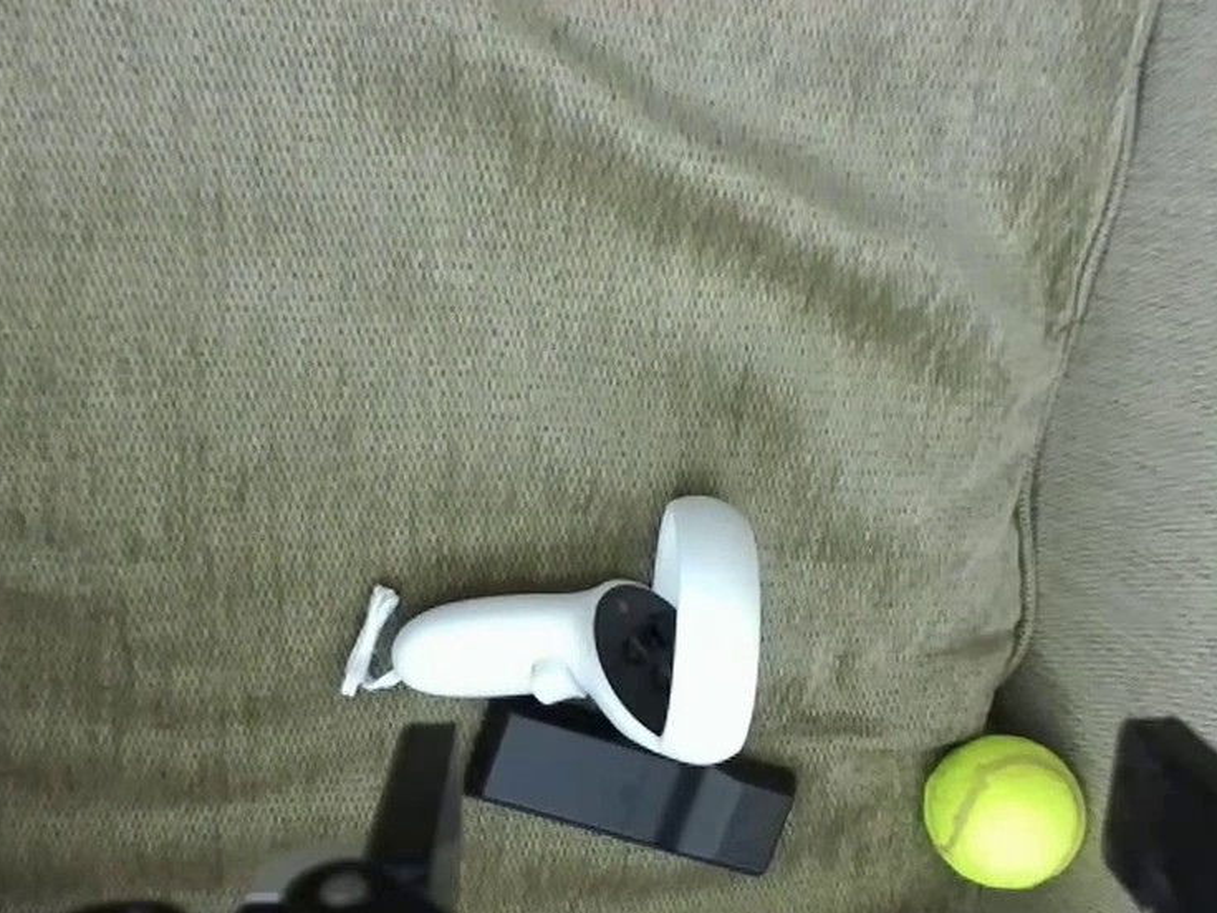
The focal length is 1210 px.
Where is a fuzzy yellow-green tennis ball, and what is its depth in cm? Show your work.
Position in the image: (1000, 789)
Opposite edges: (970, 743), (1040, 882)
Size in pixels = sqrt((1040 - 970)**2 + (882 - 743)**2) = 156 px
Real size ~ 6.1 cm
Distance = focal length * real size / size in pixels = 1210 * 6.1 / 156 = 47.3 cm
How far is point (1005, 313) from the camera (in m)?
0.46
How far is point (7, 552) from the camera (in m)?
0.42
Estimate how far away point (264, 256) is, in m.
0.41
